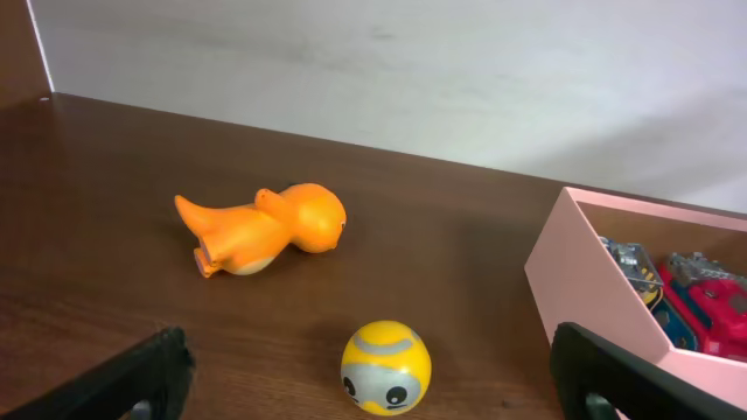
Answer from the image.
The small yellow toy at column 245, row 233 within 50 centimetres of the fingers' ends?
Answer: yes
